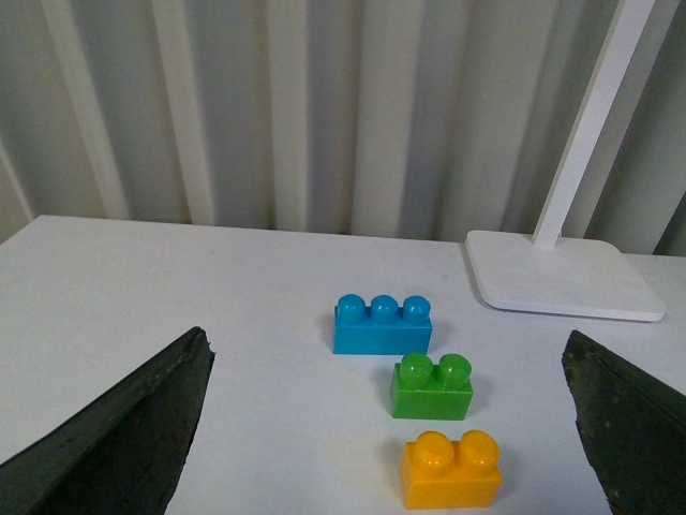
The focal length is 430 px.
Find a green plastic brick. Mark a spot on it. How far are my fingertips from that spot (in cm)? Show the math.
Where the fingertips would meet: at (385, 341), depth ≈ 10.2 cm
Green plastic brick: at (427, 391), depth ≈ 35.4 cm
Forward = object depth - fingertip depth = 35.4 - 10.2 = 25.2 cm
Right of the fingertips ≈ 6.0 cm
Down from the fingertips ≈ 8.7 cm
Total distance = sqrt(forward^2 + right^2 + down^2) = sqrt(25.2^2 + 6.0^2 + 8.7^2) = 27.3 cm
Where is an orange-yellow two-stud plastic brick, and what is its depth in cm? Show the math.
Pixel: (444, 472)
Edge pixels: (401, 471), (497, 468)
Size in the image = sqrt((497 - 401)^2 + (471 - 468)^2) = 96 px
True size ≈ 6.7 cm
Depth = focal length * true size / size in the image = 430 * 6.7 / 96 = 30.0 cm
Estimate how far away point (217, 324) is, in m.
0.47
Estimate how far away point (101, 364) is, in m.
0.41
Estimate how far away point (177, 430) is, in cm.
8.4
